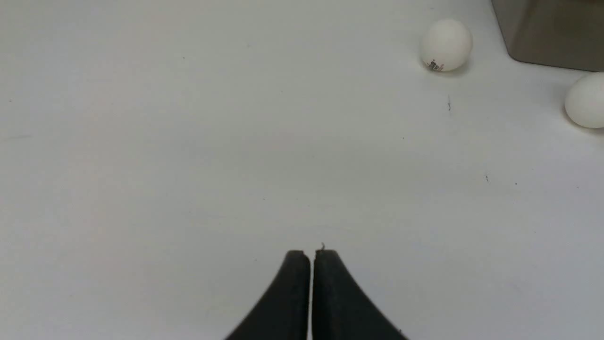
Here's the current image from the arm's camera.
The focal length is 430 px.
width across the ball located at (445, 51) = 0.038 meters
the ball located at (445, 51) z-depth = 0.324 meters
